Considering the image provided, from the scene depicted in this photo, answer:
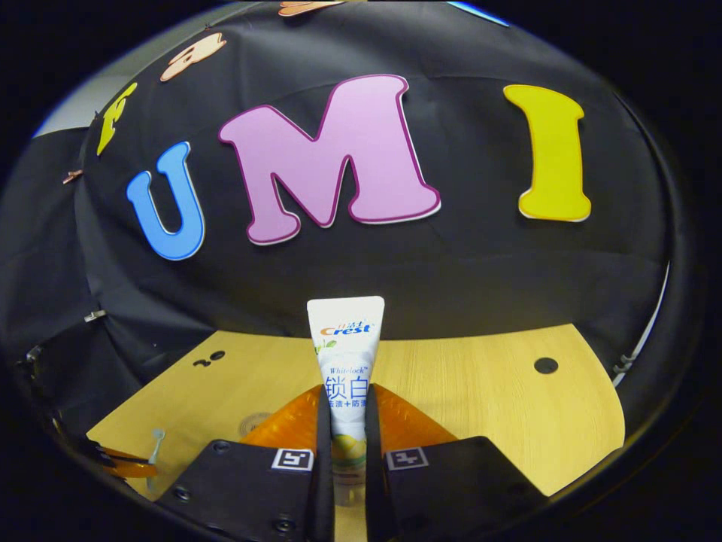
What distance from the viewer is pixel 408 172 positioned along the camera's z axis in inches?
14.32

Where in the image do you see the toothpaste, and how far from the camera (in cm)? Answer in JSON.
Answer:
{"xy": [345, 354], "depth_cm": 12.7}

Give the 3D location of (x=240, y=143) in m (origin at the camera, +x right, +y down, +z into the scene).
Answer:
(-0.226, -0.282, 0.361)

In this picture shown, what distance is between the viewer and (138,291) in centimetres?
56.7

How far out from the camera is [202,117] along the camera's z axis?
33.1 cm

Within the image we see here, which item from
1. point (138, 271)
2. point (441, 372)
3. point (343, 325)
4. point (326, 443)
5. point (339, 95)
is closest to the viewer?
point (326, 443)

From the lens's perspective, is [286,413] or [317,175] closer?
[286,413]

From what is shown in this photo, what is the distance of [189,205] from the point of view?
0.435 metres

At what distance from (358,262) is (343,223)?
0.091m

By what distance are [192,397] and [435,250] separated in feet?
2.253

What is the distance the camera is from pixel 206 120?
33.5cm

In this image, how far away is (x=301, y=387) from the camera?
46.5 centimetres

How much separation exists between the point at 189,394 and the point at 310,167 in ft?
2.180

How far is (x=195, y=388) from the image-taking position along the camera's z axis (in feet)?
1.470

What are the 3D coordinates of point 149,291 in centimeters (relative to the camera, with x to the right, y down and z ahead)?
(-72.3, 7.5, 58.6)

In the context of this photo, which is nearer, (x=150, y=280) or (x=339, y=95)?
(x=339, y=95)

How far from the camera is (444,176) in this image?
35.9 centimetres

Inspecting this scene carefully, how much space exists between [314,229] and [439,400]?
0.435 m
